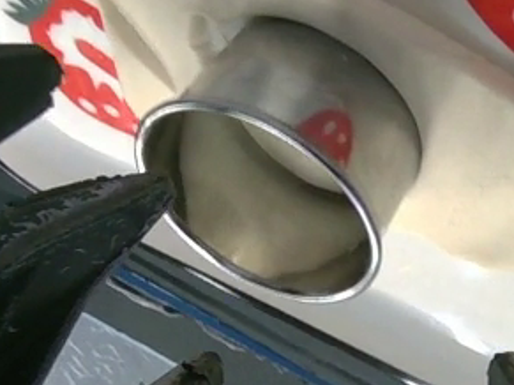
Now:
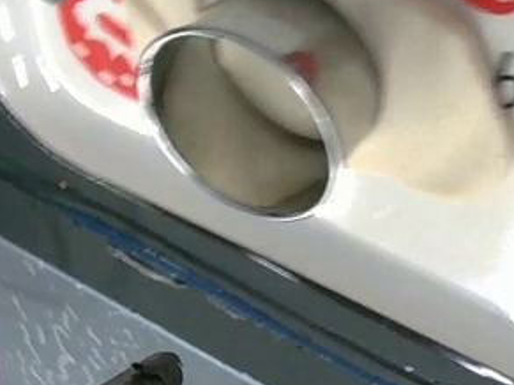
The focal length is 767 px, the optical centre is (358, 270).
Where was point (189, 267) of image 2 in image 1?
[181, 295]
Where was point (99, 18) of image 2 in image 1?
[79, 44]
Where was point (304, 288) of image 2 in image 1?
[307, 336]
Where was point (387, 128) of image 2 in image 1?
[426, 189]
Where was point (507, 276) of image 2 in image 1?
out of view
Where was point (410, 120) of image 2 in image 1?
[455, 186]
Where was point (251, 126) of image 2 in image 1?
[261, 176]
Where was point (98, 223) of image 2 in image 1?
hidden
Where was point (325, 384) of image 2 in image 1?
out of view
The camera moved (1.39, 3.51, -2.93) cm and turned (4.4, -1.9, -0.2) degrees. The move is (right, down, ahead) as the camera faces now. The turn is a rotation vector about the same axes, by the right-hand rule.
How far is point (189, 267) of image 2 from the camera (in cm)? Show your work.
In image 1: (181, 295)
Lens distortion: small
Corrected for the turn = (181, 295) rotated by (-4.4, 1.9, 0.2) degrees = (207, 353)
Parallax in y = 353 − 267 = 86 px
Pixels from centre = 353 − 270 = 83 px
Depth = (focal length × move down − pixels from centre × move ahead) ÷ parallax = (767 × 3.51 − 83 × (-2.93)) ÷ 86 = (2692.17 − (-243.19)) ÷ 86 = 2935.36 ÷ 86 = 34.1 cm
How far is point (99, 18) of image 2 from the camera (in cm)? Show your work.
In image 1: (79, 44)
Lens distortion: small
Corrected for the turn = (79, 44) rotated by (-4.4, 1.9, 0.2) degrees = (113, 108)
Parallax in y = 108 − 18 = 90 px
Pixels from centre = 108 − 270 = -162 px
Depth = (focal length × move down − pixels from centre × move ahead) ÷ parallax = (767 × 3.51 − (-162) × (-2.93)) ÷ 90 = (2692.17 − 474.66) ÷ 90 = 2217.51 ÷ 90 = 24.6 cm
